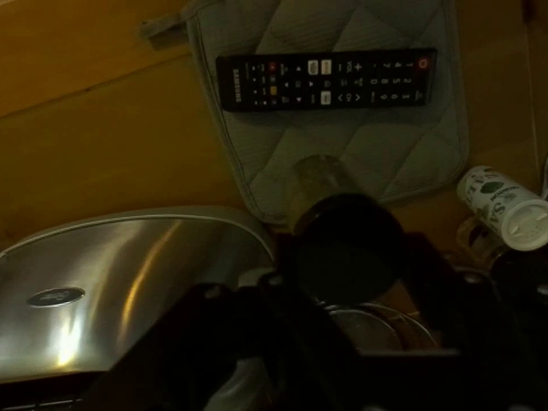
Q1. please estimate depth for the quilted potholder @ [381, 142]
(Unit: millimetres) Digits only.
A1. 369

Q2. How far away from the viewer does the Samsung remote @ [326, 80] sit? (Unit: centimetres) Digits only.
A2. 33.2

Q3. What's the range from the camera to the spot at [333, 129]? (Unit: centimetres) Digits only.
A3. 36.7

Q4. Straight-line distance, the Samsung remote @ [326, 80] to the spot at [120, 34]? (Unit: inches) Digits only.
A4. 6.9

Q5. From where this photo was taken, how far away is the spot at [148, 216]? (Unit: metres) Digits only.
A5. 0.361

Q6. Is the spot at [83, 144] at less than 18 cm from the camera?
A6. No.

